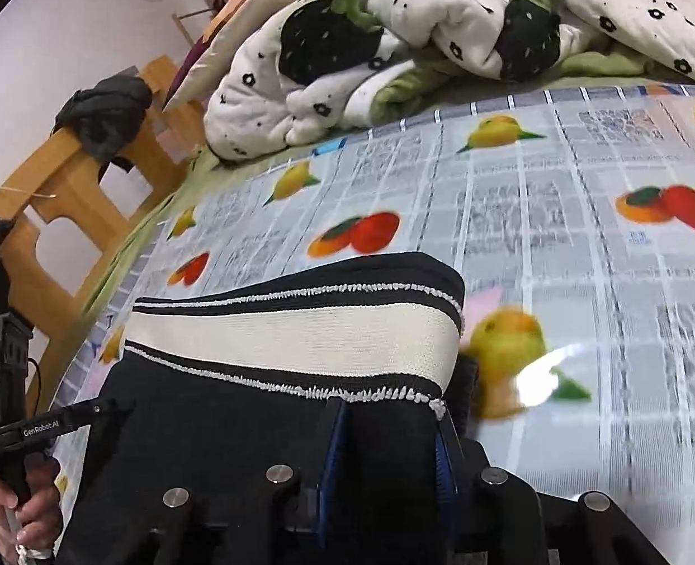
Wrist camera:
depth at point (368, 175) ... 34 cm.
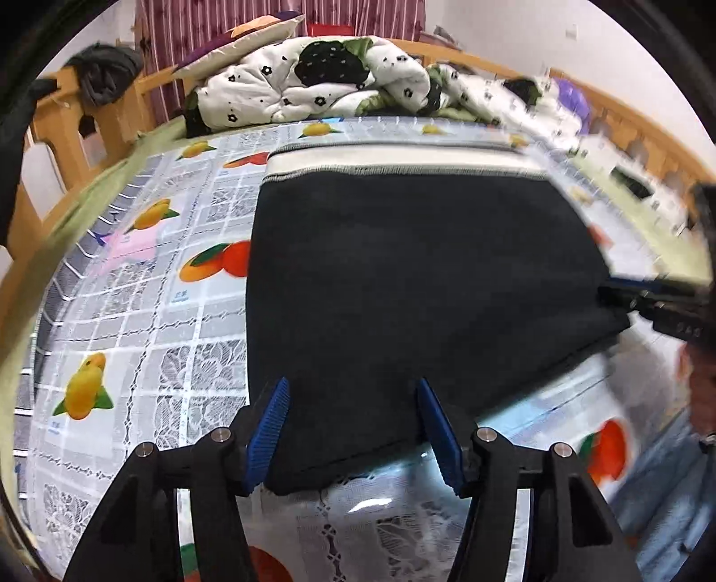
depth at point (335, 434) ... 12 cm.
